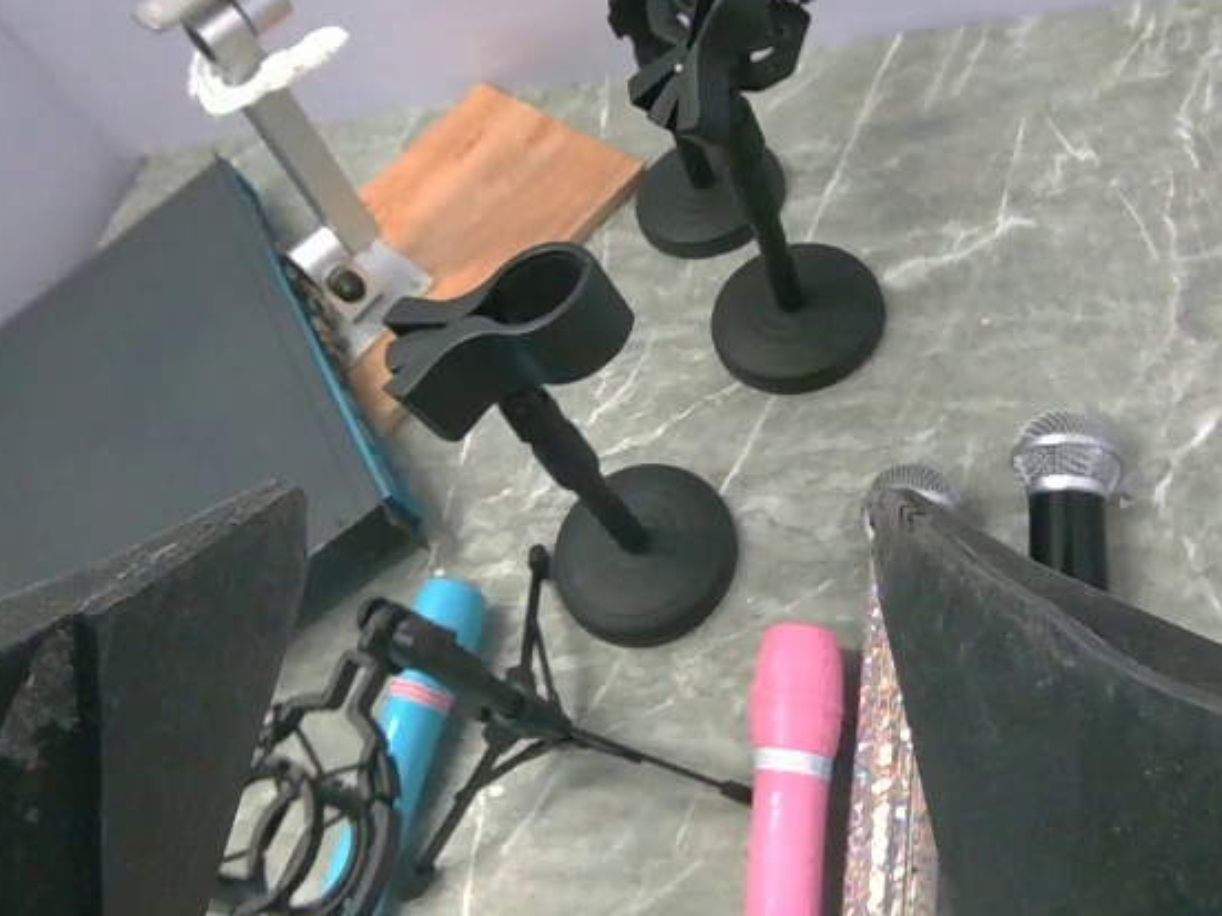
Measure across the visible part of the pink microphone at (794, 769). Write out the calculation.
Real size ≈ 3.4 cm
Opposite edges: (755, 769), (831, 770)
Size in the image = √((831 - 755)² + (770 - 769)²) = 76 px
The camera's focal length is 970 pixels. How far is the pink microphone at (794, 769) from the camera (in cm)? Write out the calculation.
Distance from the camera = focal length · real size / size in the image = 970 · 3.4 / 76 = 43.4 cm
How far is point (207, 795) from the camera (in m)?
0.113
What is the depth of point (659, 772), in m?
0.497
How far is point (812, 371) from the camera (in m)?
0.582
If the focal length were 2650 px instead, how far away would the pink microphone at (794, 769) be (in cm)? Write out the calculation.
Distance from the camera = focal length · real size / size in the image = 2650 · 3.4 / 76 = 118.6 cm
